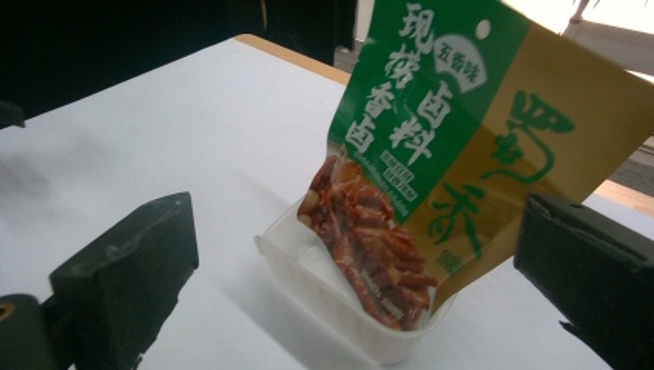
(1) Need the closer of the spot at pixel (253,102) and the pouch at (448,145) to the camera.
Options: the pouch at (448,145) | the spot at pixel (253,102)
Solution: the pouch at (448,145)
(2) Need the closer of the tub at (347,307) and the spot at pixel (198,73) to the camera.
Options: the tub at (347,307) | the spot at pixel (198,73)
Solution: the tub at (347,307)
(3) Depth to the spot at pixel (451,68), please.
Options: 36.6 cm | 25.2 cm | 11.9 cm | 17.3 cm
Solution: 17.3 cm
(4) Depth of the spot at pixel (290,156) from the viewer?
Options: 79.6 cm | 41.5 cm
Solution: 41.5 cm
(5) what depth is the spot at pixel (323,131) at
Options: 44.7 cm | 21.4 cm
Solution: 44.7 cm
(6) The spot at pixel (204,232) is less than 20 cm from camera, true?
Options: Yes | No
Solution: No
